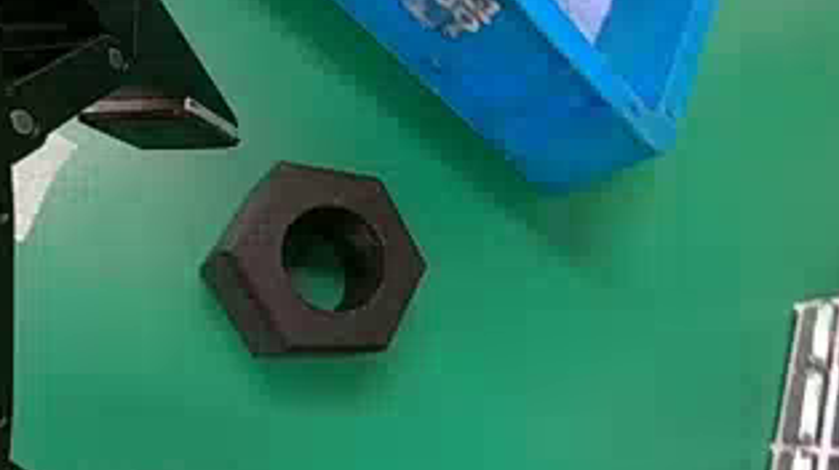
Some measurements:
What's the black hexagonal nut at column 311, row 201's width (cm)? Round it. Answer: My estimate is 9 centimetres.
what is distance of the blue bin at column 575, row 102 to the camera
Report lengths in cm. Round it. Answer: About 33 centimetres from the camera.
